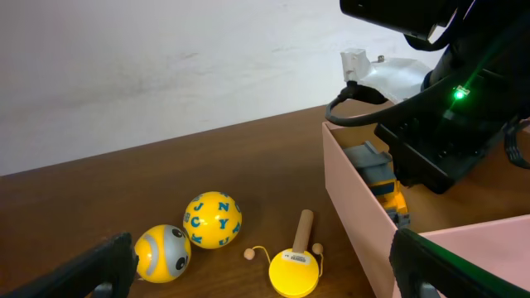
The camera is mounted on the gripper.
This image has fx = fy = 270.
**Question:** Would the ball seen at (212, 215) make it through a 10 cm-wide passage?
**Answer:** Yes.

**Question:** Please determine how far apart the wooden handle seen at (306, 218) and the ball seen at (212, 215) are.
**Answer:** 11 cm.

